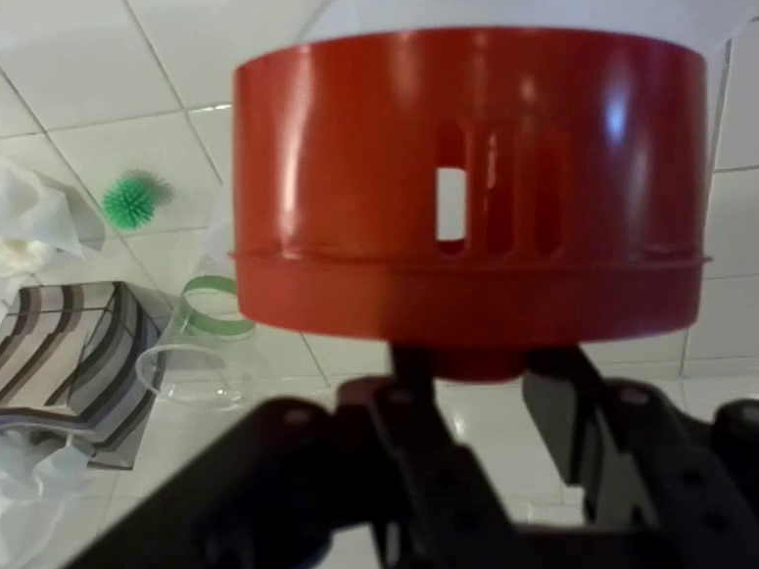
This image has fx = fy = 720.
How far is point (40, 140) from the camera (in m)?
0.53
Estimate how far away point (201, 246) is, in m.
0.59
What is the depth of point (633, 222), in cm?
13.5
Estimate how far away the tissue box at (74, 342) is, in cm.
63.1
